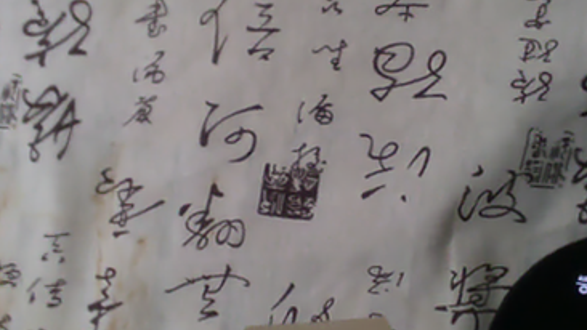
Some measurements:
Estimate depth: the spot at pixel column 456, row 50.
383 mm
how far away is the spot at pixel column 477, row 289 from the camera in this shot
381 mm
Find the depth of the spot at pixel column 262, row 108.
399 mm
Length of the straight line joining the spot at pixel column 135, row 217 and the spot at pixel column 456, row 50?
197 mm
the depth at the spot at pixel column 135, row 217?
405 mm
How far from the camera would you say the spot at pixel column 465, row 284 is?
381 mm
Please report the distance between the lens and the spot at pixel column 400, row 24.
389 mm
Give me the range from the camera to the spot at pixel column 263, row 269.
395 mm
